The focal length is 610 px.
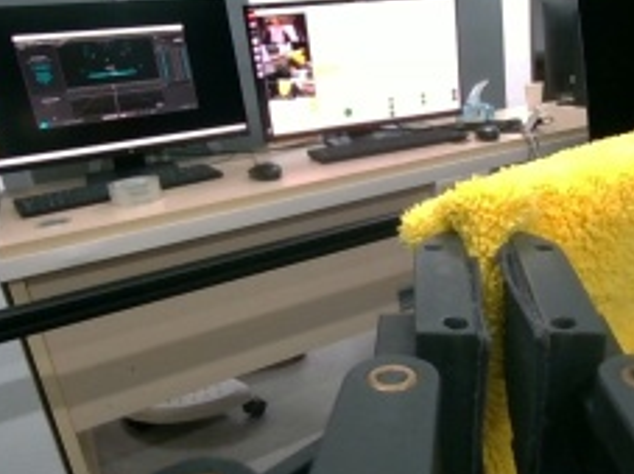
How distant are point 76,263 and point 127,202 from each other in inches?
7.53

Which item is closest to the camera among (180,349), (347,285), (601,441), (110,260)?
(601,441)

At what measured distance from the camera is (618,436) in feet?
0.20

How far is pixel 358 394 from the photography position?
0.225ft

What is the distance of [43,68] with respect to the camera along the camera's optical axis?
1519mm

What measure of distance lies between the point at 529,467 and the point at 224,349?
4.530 ft

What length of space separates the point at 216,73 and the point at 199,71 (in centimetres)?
4.3

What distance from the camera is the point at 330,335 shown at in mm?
1520

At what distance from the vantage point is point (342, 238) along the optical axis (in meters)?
1.08

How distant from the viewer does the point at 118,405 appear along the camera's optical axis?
53.64 inches

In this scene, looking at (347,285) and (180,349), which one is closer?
(180,349)

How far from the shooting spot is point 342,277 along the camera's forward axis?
1493mm

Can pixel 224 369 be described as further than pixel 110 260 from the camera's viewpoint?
Yes

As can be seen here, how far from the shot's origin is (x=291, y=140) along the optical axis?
1761 millimetres

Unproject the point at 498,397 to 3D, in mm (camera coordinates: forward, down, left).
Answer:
(97, 27, -30)

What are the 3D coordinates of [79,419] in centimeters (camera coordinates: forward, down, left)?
(133.7, 37.8, 47.8)

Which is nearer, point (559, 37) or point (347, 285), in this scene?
point (347, 285)

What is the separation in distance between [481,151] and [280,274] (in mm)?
603

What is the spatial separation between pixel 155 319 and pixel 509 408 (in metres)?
1.32

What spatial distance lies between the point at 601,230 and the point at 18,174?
5.434 feet

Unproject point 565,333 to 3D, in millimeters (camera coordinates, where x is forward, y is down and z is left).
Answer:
(73, 12, -32)

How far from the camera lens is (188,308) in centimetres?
137.3

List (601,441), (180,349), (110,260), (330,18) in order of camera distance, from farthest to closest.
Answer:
(330,18) > (180,349) > (110,260) > (601,441)
